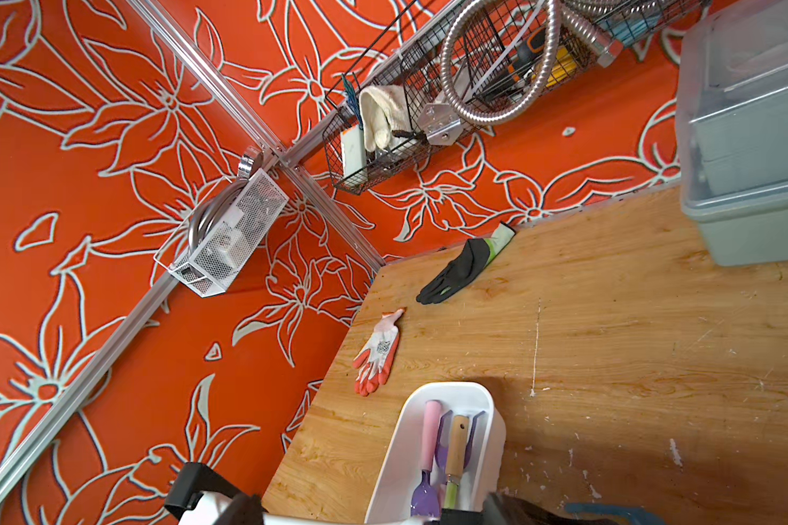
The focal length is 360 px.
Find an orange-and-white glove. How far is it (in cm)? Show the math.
Location: (374, 361)
Endpoints: (363, 396), (387, 313)
Size in the image = √((387 − 363)² + (396 − 313)²) = 86 px
Physical size ≈ 19.7 cm
Depth = focal length × physical size ÷ size in the image = 360 × 19.7 ÷ 86 = 82.5 cm
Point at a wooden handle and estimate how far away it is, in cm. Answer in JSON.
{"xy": [460, 425], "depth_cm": 51.8}
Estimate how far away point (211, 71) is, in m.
0.820
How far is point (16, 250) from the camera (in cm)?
60.2
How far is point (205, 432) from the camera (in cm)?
78.1
